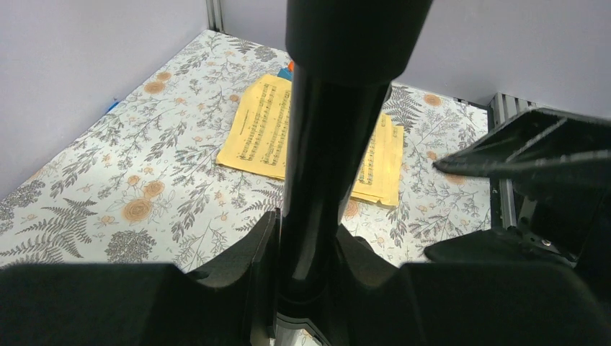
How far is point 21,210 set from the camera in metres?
0.436

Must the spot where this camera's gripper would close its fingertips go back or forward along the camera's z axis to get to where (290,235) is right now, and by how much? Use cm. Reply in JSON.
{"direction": "back", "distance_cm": 4.9}

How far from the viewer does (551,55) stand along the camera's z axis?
646 mm

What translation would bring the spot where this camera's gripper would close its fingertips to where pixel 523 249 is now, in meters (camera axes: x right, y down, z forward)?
(0.148, 0.030, 0.057)

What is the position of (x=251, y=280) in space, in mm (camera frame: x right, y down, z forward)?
(-13, 25, 73)

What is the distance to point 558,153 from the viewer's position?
175 mm

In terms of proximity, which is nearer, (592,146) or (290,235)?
(290,235)

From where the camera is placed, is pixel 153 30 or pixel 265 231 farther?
pixel 153 30

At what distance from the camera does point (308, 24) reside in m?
0.054

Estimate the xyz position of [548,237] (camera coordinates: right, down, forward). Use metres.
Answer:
(0.172, 0.043, 0.217)

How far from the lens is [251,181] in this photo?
20.01 inches

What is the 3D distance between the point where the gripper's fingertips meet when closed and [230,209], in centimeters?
34.5

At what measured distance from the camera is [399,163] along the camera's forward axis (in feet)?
1.841

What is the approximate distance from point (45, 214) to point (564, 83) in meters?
1.008

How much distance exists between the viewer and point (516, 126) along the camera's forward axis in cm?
19.4

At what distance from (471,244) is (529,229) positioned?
52mm

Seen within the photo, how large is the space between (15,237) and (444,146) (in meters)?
0.702

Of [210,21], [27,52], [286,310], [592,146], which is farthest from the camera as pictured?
[210,21]

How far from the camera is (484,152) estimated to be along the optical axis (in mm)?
183

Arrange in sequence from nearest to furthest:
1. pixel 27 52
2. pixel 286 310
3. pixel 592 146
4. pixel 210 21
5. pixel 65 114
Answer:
pixel 286 310 → pixel 592 146 → pixel 27 52 → pixel 65 114 → pixel 210 21

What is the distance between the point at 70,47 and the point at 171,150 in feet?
0.700

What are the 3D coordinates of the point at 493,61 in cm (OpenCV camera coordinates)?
(41.9, -25.8, 69.0)

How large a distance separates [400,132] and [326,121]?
1.897ft

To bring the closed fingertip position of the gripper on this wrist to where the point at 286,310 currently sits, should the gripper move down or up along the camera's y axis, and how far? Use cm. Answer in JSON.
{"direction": "down", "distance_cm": 3.4}

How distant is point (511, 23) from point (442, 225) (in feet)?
1.509

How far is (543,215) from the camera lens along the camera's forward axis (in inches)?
8.51
